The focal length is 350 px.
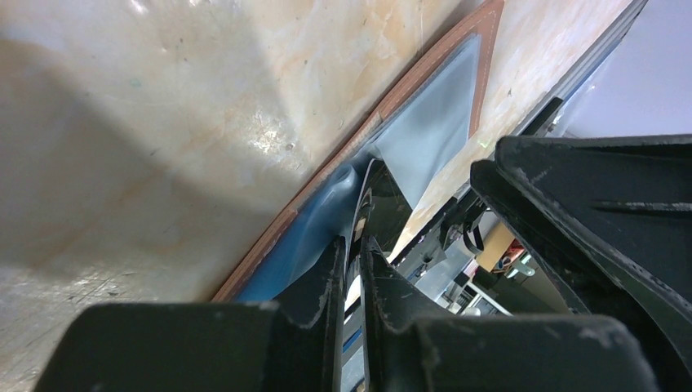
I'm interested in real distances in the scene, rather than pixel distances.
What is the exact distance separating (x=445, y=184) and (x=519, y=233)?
108 millimetres

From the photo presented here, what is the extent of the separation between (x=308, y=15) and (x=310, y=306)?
0.213ft

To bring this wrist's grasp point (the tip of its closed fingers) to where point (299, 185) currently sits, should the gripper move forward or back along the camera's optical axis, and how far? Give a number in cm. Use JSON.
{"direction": "back", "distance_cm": 3.6}

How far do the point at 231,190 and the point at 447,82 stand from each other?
9.2cm

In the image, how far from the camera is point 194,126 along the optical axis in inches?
2.82

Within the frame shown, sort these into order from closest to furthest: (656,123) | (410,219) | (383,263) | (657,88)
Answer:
(383,263)
(410,219)
(657,88)
(656,123)

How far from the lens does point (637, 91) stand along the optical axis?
20.65 inches

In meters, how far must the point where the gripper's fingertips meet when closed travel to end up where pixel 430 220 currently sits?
0.15

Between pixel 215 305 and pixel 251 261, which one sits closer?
pixel 215 305

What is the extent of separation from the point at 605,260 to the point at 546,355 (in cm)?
10.8

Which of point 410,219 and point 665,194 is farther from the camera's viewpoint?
point 410,219

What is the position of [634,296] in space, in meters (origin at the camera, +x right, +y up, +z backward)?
(0.094, -0.033, -0.115)

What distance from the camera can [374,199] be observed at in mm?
144

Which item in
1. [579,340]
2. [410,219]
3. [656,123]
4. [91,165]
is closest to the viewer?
[579,340]

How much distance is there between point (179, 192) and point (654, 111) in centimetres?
68.1

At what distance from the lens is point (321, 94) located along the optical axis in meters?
0.10

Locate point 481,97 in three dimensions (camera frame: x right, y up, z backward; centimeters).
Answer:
(6.6, 5.0, -18.0)

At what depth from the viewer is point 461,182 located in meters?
0.29

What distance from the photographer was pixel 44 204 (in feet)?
0.19

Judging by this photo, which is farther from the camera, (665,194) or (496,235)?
(496,235)

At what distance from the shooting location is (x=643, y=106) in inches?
21.03

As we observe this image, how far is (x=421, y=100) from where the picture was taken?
0.13m

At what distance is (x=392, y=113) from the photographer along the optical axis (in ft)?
0.40

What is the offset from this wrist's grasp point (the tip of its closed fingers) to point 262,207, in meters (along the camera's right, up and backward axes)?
(-0.027, 0.016, 0.043)

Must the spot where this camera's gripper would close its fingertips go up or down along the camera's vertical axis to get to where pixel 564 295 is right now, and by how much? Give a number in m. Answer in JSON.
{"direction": "down", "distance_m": 0.023}

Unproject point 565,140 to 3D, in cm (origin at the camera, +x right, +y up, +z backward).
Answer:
(7.7, 2.0, -12.6)
